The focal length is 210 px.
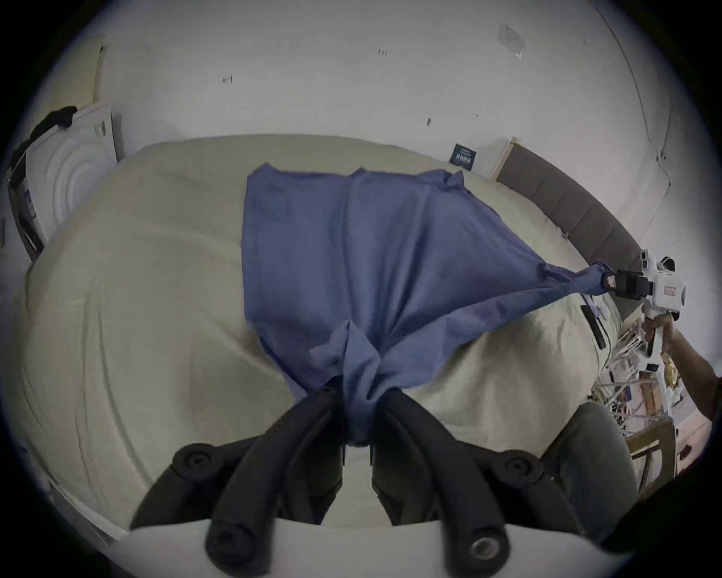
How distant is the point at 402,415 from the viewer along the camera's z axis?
0.071 metres

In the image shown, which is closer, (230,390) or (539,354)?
(230,390)

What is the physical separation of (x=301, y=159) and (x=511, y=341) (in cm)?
58.0

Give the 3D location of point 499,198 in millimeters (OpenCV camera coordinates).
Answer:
(585, -387, 727)

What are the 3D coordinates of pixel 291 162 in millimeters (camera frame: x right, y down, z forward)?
(-168, -307, 437)

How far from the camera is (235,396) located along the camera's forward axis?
0.447ft

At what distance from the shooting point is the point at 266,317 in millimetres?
186

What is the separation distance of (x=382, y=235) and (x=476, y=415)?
0.251 meters

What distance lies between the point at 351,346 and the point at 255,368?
3.78 inches

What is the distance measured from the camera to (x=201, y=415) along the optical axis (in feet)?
0.384

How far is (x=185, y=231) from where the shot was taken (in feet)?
0.732

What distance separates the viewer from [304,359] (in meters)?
0.166

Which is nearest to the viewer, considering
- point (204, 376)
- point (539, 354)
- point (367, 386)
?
point (367, 386)

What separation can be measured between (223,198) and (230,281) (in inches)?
7.62

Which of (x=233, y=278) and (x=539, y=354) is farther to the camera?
(x=539, y=354)

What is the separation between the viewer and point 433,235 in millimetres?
330

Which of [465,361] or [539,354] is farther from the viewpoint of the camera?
[539,354]

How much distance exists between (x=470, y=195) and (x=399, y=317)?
0.520m

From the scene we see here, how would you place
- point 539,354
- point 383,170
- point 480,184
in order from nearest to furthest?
point 539,354 → point 383,170 → point 480,184

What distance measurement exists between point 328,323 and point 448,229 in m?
0.289

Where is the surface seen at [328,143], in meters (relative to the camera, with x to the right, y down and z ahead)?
(-0.119, -0.532, 0.650)

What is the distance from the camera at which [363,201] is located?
0.337 metres

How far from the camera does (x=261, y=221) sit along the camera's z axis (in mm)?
265
